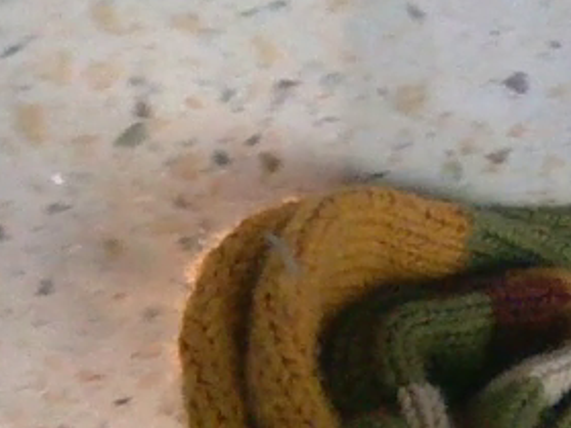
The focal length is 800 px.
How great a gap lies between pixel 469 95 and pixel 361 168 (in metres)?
0.014

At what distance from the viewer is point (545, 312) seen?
0.089 meters

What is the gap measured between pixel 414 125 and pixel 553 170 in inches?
0.75

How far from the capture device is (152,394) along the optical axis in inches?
3.96

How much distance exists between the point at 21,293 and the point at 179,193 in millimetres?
20

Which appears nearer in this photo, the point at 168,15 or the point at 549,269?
the point at 168,15

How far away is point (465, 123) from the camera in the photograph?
8.3 cm

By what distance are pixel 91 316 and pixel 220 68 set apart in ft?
0.109

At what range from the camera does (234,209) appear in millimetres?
85

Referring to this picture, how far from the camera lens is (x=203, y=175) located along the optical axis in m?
0.082

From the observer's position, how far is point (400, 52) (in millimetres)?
76

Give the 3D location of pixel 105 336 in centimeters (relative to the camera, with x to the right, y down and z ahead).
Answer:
(-2.0, 1.4, 9.3)

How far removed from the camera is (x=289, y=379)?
7.6 centimetres

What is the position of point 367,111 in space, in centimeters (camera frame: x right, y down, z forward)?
(0.8, -1.0, 8.0)

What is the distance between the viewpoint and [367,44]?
0.247 feet

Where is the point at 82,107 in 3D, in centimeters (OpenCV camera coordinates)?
(-1.8, -1.0, 7.5)

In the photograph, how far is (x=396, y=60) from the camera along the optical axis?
7.7cm

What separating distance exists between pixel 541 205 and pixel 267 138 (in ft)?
0.114
